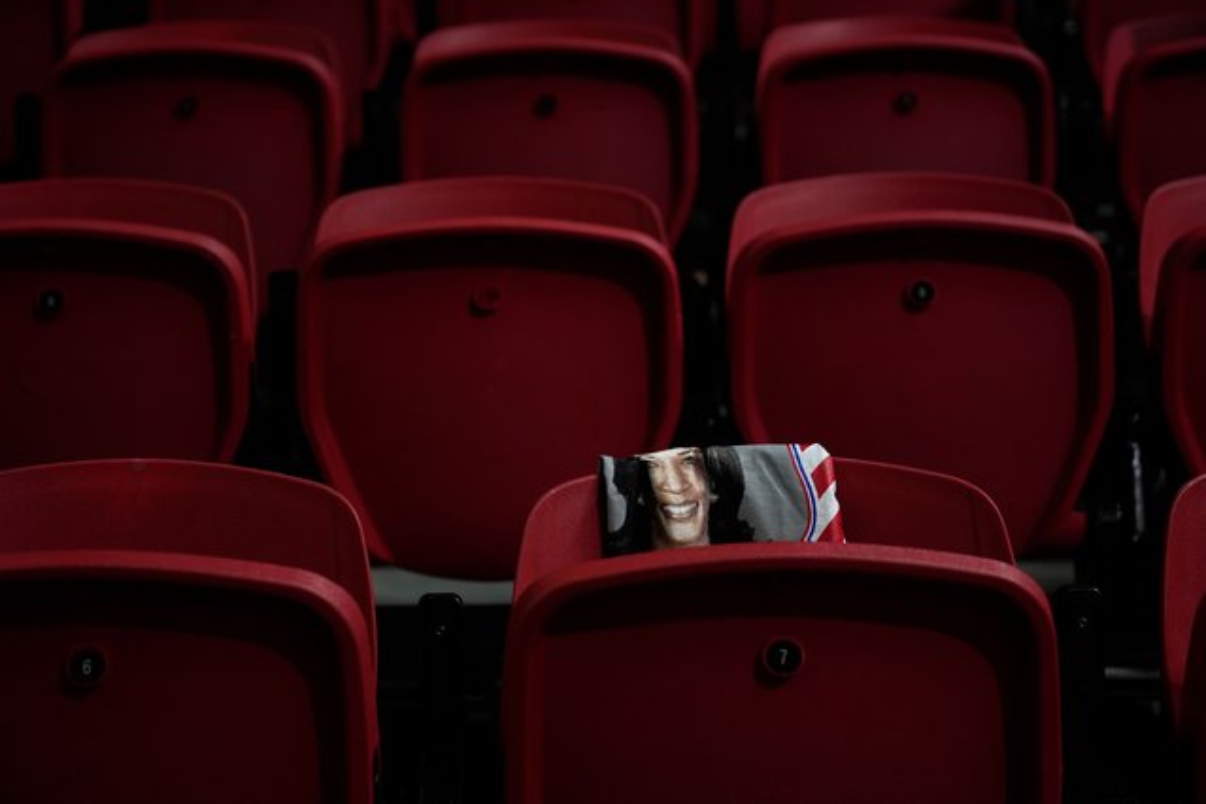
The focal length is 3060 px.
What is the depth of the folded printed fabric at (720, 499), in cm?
313.8
